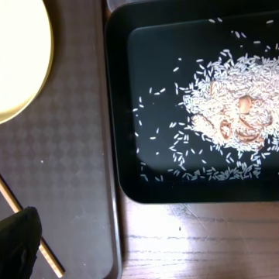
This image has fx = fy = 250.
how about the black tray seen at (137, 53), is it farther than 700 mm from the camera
no
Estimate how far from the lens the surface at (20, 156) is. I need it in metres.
0.314 m
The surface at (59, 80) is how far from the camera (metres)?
0.289 m
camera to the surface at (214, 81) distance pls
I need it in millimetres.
252 mm
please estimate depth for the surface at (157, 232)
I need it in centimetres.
29.5 cm
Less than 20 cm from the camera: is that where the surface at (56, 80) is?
no
